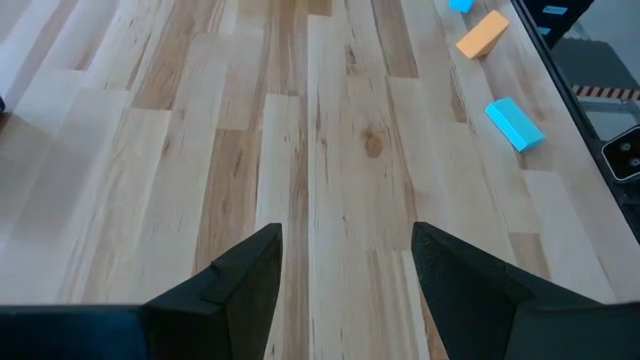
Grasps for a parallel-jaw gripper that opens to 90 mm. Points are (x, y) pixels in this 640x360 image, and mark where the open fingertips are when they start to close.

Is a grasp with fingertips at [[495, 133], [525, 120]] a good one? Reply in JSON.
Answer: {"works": true}

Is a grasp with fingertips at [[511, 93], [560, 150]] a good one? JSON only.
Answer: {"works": false, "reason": "misses"}

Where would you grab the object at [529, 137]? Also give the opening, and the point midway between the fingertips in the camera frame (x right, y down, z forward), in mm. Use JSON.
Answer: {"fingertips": [[495, 97], [542, 155]], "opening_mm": 86, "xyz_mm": [219, -65, 360]}

